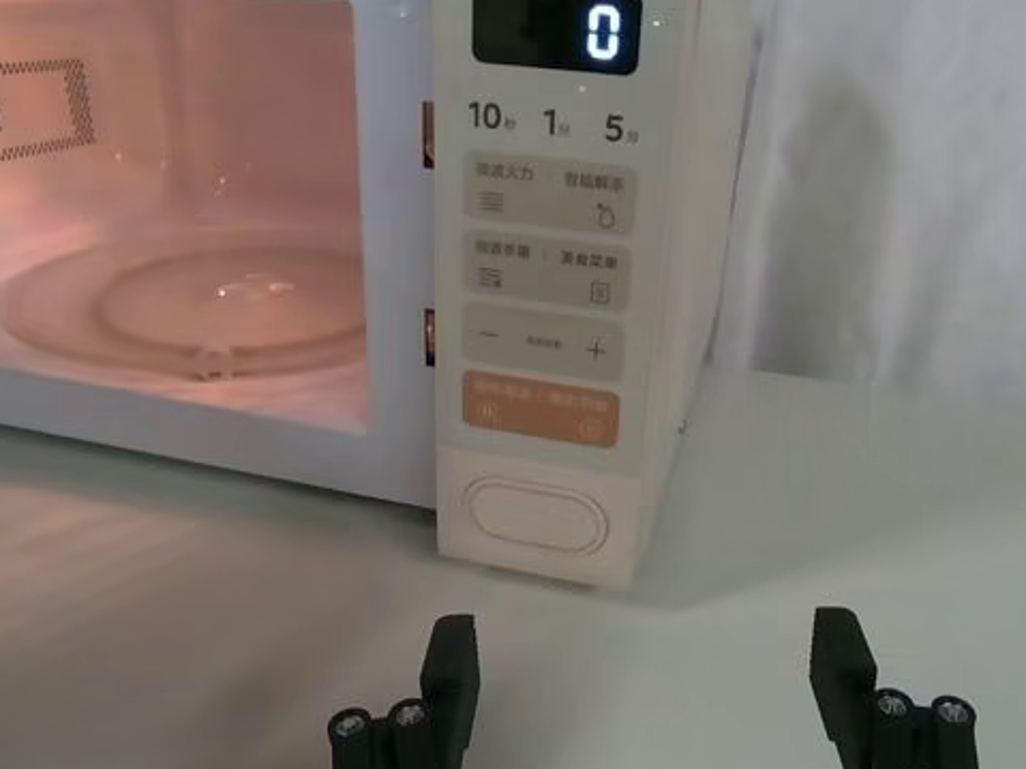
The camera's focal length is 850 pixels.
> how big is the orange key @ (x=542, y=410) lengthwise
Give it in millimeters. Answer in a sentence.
Measured along its longest side, the orange key @ (x=542, y=410) is about 58 millimeters.
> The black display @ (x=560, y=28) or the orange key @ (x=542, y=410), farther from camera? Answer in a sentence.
Ranking the black display @ (x=560, y=28) and the orange key @ (x=542, y=410) by depth, the farther comes out as the orange key.
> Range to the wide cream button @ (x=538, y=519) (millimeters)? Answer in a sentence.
The estimated depth of the wide cream button @ (x=538, y=519) from the camera is 326 millimeters.
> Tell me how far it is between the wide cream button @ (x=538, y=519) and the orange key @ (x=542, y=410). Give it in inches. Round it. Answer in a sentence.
A string stretched from the wide cream button @ (x=538, y=519) to the orange key @ (x=542, y=410) would measure 2 inches.
